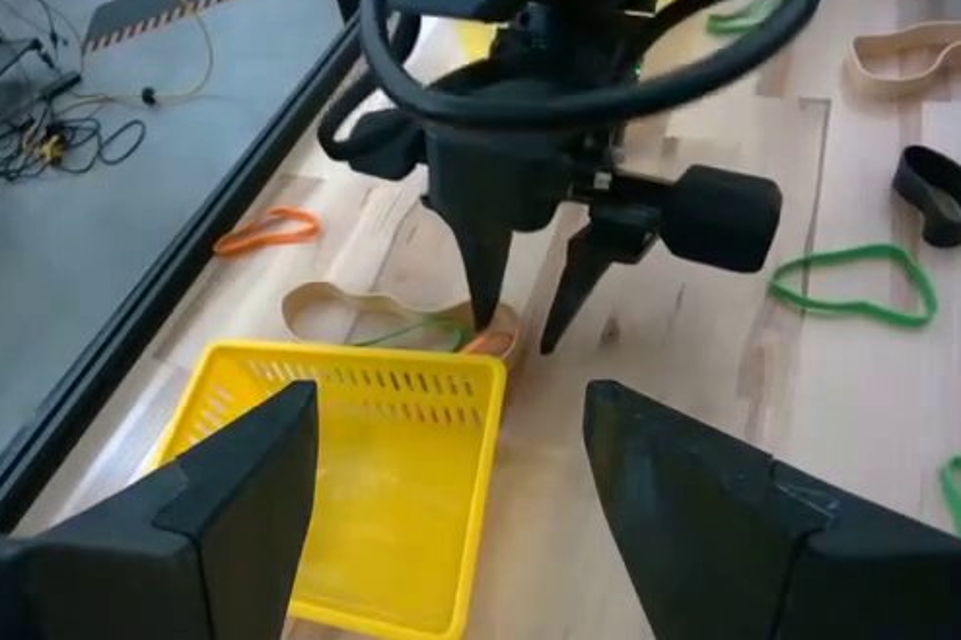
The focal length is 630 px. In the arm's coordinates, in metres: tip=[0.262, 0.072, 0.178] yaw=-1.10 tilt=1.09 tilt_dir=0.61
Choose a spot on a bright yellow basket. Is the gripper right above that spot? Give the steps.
Bright yellow basket: pixel (411, 403)
Going straight down, the gripper lands: below the picture
Offset right in the picture ≈ -0.047 m
Offset up in the picture ≈ 0.104 m
Picture right, in the arm's axes = (cos(yaw), sin(yaw)) = (cos(-1.10), sin(-1.10)) = (0.454, -0.891)
Picture up, in the arm's axes = (-sin(yaw), cos(yaw)) = (0.891, 0.454)
Move = offset right × picture right + offset up × picture up = -0.047 × (0.454, -0.891) + 0.104 × (0.891, 0.454) = (0.071, 0.089) m
Goal = tip + move = (0.262, 0.072) + (0.071, 0.089) = (0.333, 0.161) m
Length of the move = √(0.071² + 0.089²) = 0.114 m
Lined up (within 0.02 m)? 0.114 ≥ 0.02, so no
